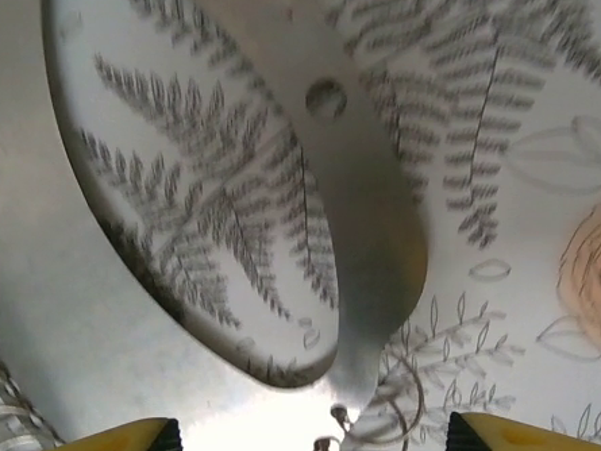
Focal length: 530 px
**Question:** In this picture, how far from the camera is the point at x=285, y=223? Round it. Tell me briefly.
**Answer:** That's 5 inches.

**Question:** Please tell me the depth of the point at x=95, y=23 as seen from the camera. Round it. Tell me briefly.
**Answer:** Around 5 inches.

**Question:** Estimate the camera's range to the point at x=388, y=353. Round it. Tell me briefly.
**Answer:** 5 inches or so.

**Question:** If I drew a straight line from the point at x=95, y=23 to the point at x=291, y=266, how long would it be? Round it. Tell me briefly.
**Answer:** The distance is about 3 inches.

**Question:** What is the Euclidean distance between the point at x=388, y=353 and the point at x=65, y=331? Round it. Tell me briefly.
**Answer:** Roughly 3 inches.

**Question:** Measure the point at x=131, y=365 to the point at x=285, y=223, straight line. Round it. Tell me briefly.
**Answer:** They're about 2 inches apart.

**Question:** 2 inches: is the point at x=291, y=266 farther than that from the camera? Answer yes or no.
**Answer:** Yes.

